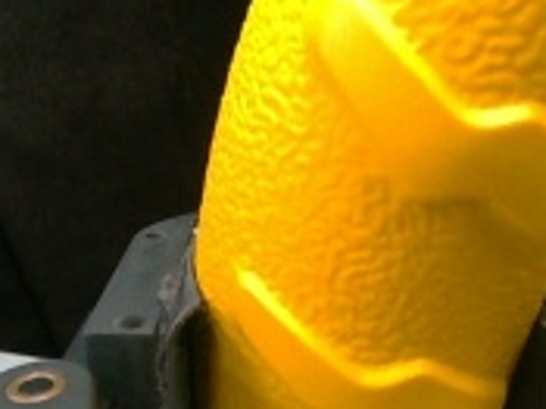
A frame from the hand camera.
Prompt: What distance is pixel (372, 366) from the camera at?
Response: 6.9 cm

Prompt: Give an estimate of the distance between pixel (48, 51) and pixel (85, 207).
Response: 26.1 cm

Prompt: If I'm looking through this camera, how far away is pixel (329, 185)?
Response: 6.5 cm

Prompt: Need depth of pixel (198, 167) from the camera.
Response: 123.8 cm

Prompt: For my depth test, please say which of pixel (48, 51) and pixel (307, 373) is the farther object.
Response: Pixel (48, 51)

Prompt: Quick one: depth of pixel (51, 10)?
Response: 106.2 cm

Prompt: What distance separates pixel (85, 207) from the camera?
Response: 116.1 cm

